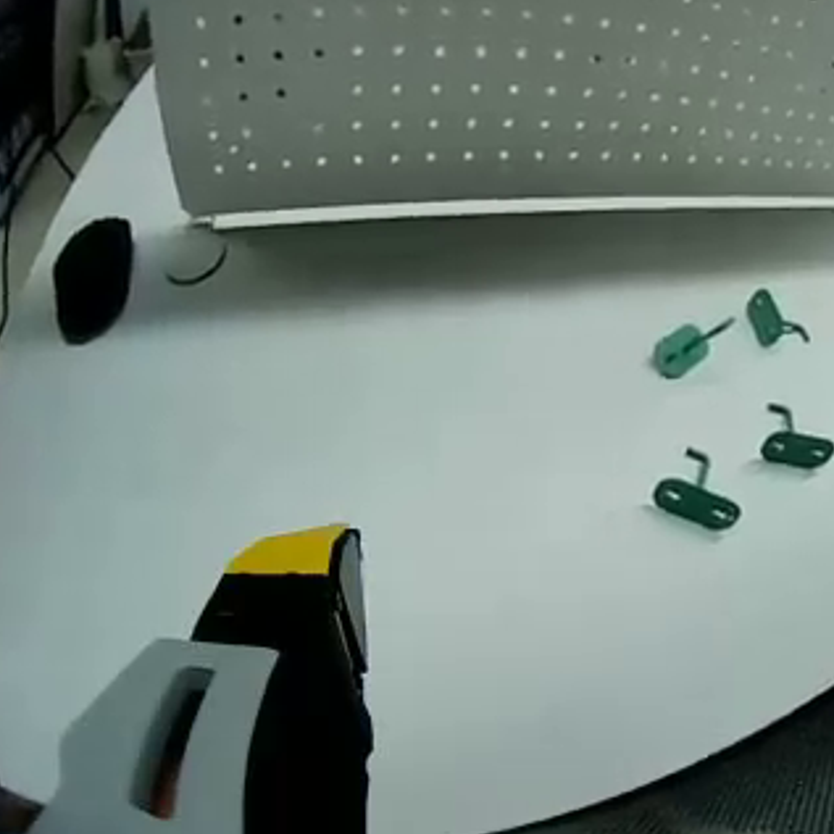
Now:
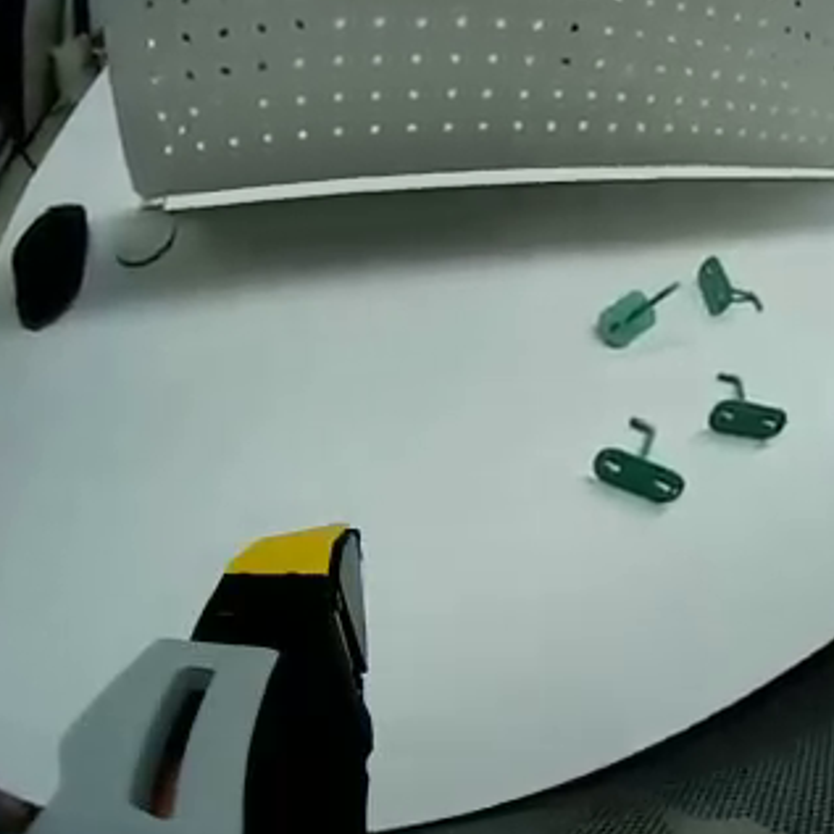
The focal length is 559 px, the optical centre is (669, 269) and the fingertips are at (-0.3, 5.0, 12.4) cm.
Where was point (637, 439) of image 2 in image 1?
[693, 468]
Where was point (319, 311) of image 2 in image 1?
[375, 338]
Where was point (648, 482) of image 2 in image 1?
[706, 511]
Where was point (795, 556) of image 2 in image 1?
out of view
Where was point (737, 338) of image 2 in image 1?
[786, 369]
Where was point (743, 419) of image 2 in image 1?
[793, 449]
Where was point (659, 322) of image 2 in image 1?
[712, 353]
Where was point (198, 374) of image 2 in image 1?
[246, 395]
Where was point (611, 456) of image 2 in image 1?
[671, 485]
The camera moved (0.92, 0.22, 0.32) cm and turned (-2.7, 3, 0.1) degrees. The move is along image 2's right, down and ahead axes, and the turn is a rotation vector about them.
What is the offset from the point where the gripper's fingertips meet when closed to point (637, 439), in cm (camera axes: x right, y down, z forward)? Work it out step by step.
Same point in image 1: (693, 468)
Lens distortion: too large to triangulate
Depth ≈ 28.7 cm
Right of the camera ≈ -1.7 cm
Down from the camera ≈ 9.0 cm
From the fingertips = (right, down, depth) - fingertips = (-1.7, 9.0, 28.7) - (-0.3, 5.0, 12.4) = (-1.4, 4.0, 16.3) cm
Is that point where the fingertips would close? no
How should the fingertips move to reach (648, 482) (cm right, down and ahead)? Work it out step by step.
Same point in image 1: (706, 511)
Lens distortion: too large to triangulate
Depth ≈ 25.5 cm
Right of the camera ≈ -1.0 cm
Down from the camera ≈ 10.2 cm
From the fingertips = (right, down, depth) - fingertips = (-1.0, 10.2, 25.5) - (-0.3, 5.0, 12.4) = (-0.7, 5.2, 13.1) cm
Is that point where the fingertips would close? no
